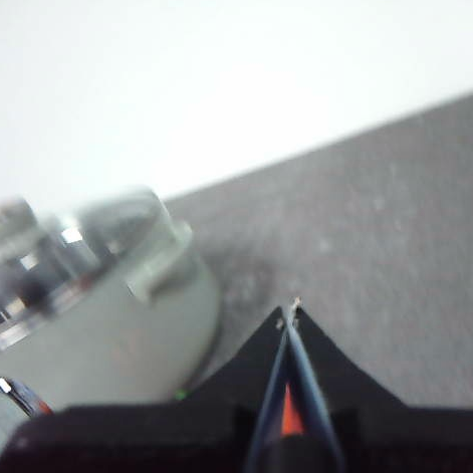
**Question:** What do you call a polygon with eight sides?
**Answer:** An octagon

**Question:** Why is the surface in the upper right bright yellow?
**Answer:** It isn't yellow; it's dark grey.

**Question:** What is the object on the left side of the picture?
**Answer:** A pale pot with a handle

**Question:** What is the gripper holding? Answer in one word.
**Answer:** Nothing

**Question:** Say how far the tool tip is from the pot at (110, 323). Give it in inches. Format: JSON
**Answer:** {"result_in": 9}

